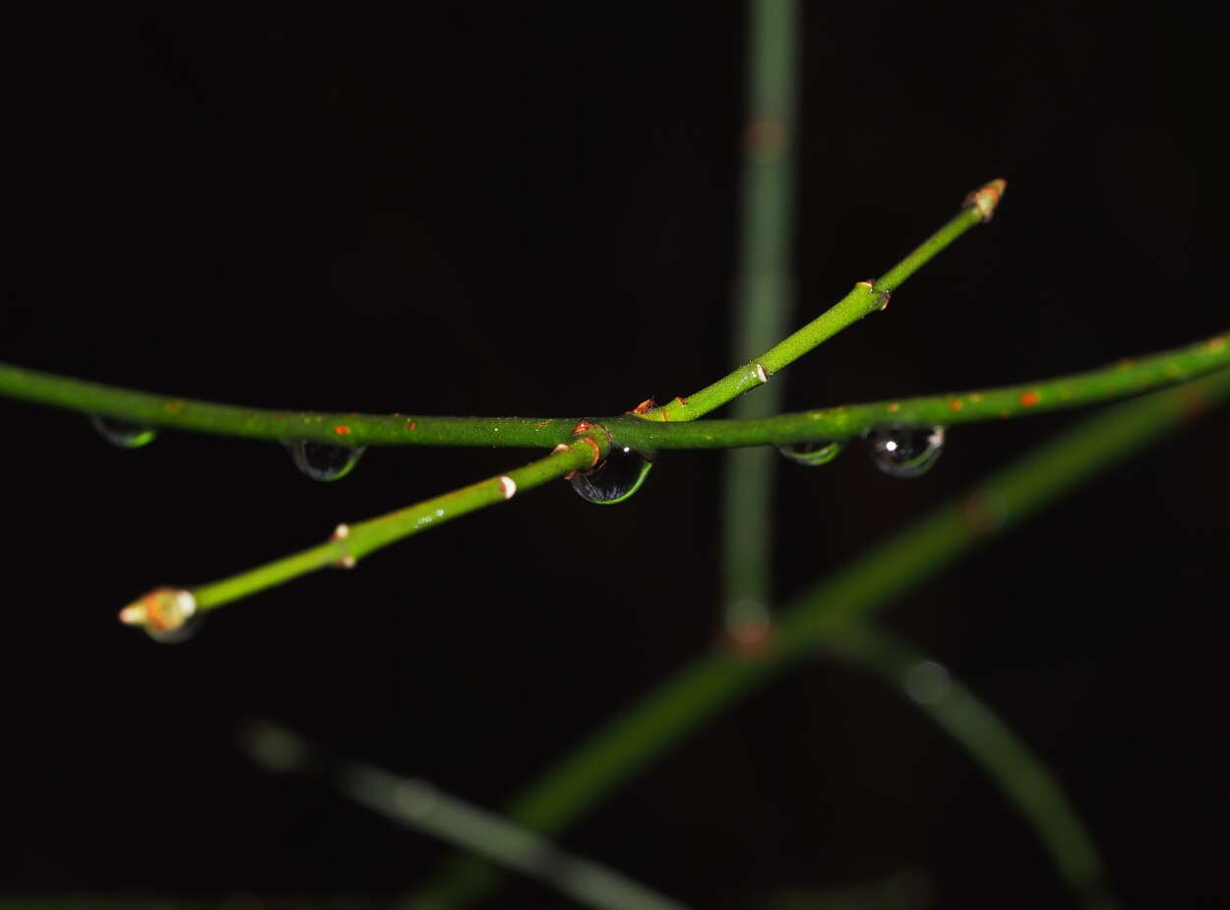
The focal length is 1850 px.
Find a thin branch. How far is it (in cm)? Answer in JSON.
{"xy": [363, 537], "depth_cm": 7.9}
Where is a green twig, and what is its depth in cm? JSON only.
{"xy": [638, 428], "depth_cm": 8.5}
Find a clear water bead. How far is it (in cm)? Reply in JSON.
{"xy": [613, 477], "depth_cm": 9.2}
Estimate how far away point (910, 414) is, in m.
0.086
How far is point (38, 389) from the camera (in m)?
0.093
